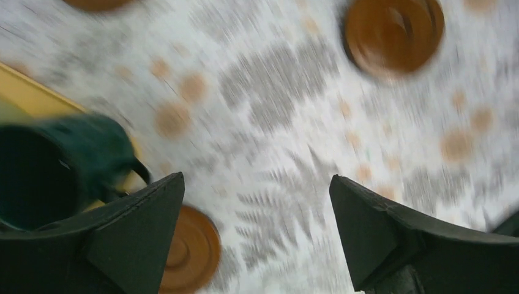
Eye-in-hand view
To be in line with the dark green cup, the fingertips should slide 12.9 centimeters to the left.
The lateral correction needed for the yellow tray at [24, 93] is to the left.
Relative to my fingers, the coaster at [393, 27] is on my right.
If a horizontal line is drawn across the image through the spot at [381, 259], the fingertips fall above it.
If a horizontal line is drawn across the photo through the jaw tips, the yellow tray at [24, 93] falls above it.
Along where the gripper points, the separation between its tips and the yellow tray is 13.3 centimeters.
